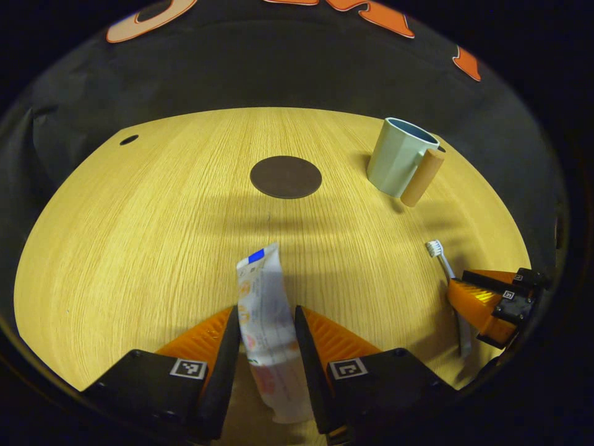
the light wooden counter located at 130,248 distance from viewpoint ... 0.153 m
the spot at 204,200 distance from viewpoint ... 0.205 m
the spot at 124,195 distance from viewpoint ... 0.199 m
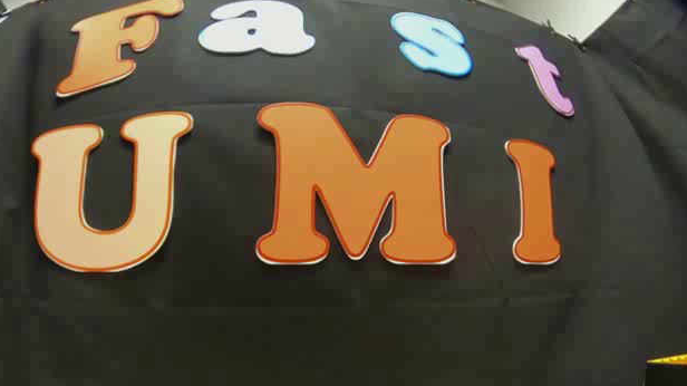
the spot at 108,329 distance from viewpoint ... 0.444 m
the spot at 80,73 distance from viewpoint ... 0.564 m
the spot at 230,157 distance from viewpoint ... 0.583 m
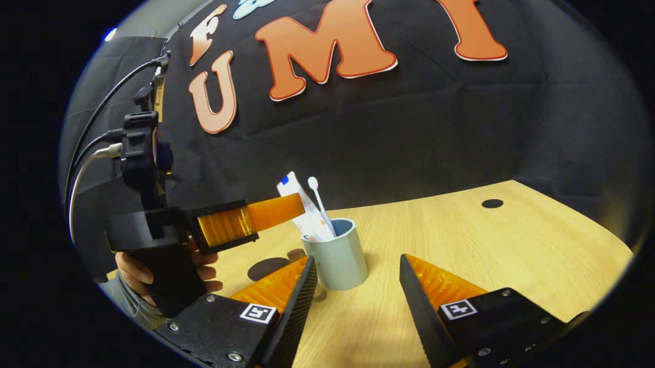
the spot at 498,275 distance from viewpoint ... 0.153 m
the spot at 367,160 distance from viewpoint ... 0.515 m
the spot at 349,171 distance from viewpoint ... 0.545 m
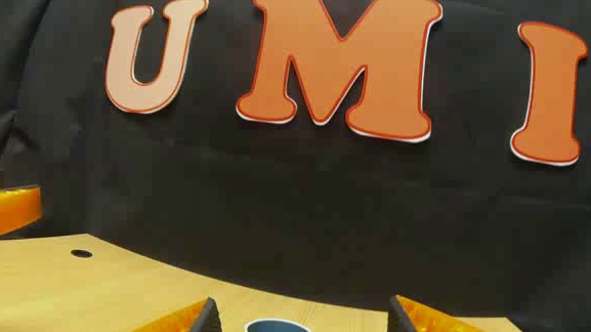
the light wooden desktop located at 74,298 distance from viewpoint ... 0.381 m
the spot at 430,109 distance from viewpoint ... 0.528 m
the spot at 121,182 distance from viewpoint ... 0.715 m
